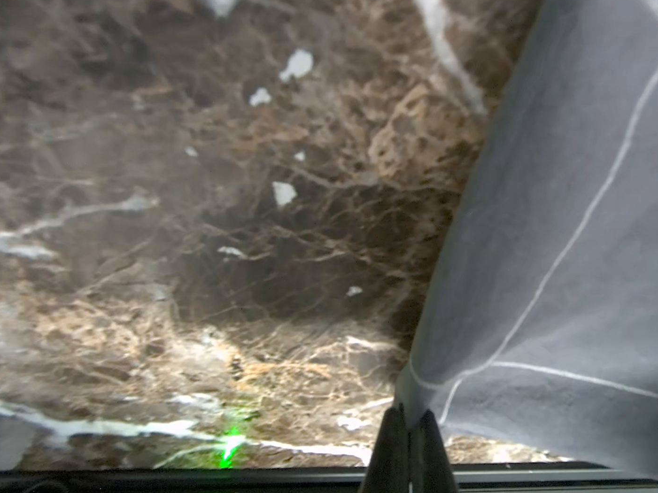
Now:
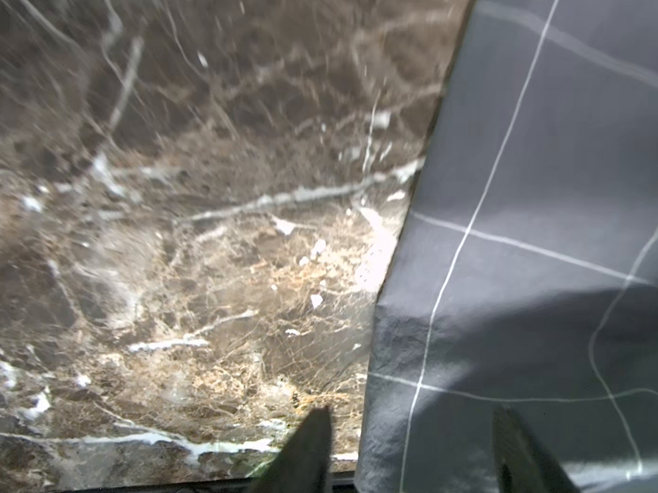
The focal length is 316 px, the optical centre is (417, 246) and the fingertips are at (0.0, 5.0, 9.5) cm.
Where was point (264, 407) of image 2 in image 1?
[179, 375]
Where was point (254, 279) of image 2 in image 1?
[143, 125]
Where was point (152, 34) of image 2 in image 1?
out of view
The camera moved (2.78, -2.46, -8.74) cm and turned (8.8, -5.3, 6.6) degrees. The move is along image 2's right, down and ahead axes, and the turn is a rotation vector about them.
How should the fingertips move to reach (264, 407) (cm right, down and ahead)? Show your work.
Match in image 1: (179, 375)
Lens distortion: small, but non-square pixels can throw off triangulation
Depth by eye ≈ 20.4 cm
Right of the camera ≈ -9.9 cm
Down from the camera ≈ 9.7 cm
Offset = (right, down, depth) − fingertips = (-9.9, 9.7, 20.4) − (0.0, 5.0, 9.5) = (-9.9, 4.7, 10.9) cm
If I closed now, would that point be between the fingertips? no
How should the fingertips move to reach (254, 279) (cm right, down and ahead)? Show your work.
Match in image 1: (143, 125)
Lens distortion: small, but non-square pixels can throw off triangulation
Depth by eye ≈ 17.4 cm
Right of the camera = (x − centre x) × depth / focal length = (254 − 417) × 17.4 / 316 = -9.0 cm
Down from the camera = (y − centre y) × depth / focal length = (279 − 246) × 17.4 / 316 = 1.8 cm
Offset = (right, down, depth) − fingertips = (-9.0, 1.8, 17.4) − (0.0, 5.0, 9.5) = (-9.0, -3.2, 7.9) cm
If I closed now, would that point be between the fingertips? no
